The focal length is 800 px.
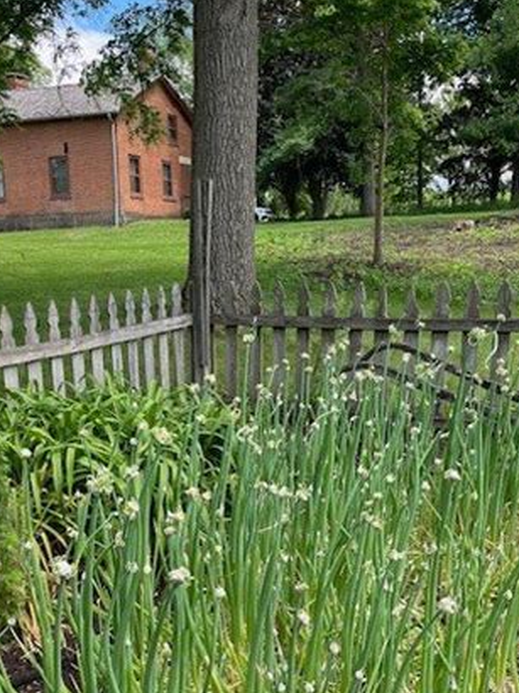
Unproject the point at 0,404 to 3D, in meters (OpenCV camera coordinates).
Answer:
(-1.21, 0.27, 3.74)

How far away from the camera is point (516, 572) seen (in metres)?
1.78

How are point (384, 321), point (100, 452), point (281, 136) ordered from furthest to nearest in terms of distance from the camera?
point (281, 136) → point (384, 321) → point (100, 452)

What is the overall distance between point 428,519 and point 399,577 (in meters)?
1.22

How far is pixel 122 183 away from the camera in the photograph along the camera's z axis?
28641mm

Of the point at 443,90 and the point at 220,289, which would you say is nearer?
the point at 220,289

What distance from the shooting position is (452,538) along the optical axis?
6.62ft

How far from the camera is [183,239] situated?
670 inches

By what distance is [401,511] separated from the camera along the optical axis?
2198 mm

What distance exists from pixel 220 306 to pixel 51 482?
97.6 inches

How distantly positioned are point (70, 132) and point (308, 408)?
28361 millimetres

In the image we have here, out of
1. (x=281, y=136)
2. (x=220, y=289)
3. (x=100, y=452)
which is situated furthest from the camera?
(x=281, y=136)

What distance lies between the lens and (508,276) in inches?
368

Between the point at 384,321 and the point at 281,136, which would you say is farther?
the point at 281,136

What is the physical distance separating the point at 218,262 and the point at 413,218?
1317 centimetres

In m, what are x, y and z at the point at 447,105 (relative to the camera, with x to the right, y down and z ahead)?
(6.51, -8.32, 29.01)

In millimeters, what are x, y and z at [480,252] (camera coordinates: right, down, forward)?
(3034, -1271, 11271)

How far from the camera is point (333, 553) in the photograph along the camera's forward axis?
5.87ft

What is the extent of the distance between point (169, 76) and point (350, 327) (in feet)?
21.9

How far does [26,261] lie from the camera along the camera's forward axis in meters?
13.8

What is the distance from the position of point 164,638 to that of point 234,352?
327 cm

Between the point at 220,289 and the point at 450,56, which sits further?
the point at 450,56

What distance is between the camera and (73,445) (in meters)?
3.21
